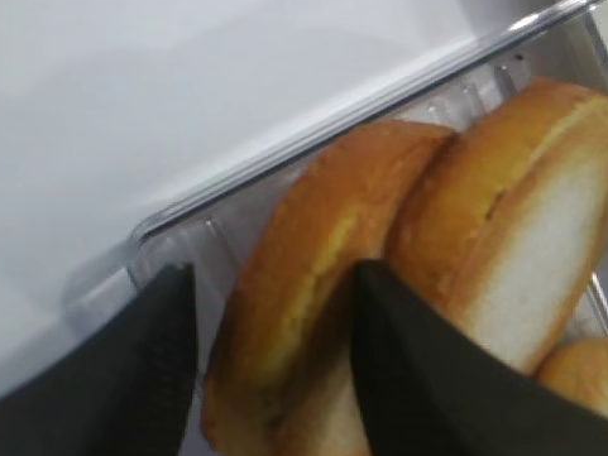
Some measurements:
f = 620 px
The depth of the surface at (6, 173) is 18.0 cm.
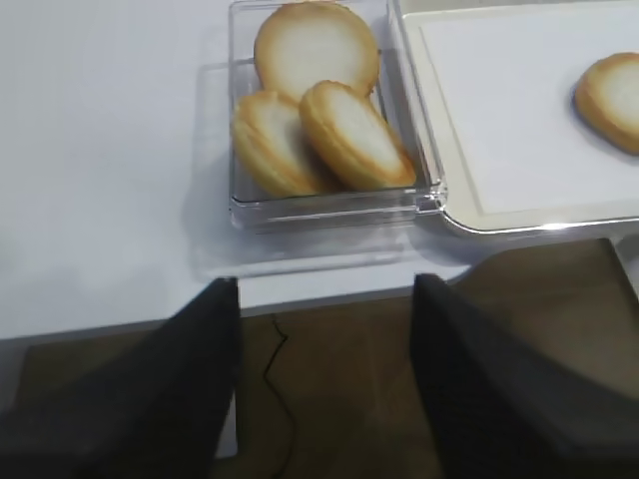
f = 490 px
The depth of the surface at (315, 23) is 36.8 cm.
